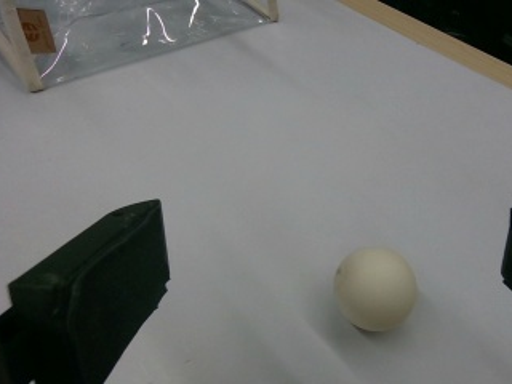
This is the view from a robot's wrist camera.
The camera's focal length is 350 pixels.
the cream ball grasp width: 3.7 cm
the cream ball vs the white table cover closest: The cream ball
distance camera to the small orange label: 26.4 cm
